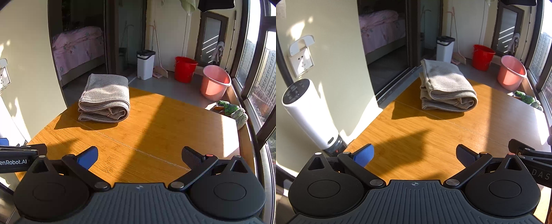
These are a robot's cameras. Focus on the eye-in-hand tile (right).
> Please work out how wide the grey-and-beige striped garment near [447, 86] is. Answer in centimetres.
around 15.3 cm
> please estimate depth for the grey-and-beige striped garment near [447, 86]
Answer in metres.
around 0.341 m
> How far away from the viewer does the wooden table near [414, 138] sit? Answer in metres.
around 0.310 m
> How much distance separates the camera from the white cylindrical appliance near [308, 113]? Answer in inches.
around 9.4 in
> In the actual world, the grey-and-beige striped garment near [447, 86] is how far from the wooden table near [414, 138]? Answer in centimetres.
around 16.4 cm
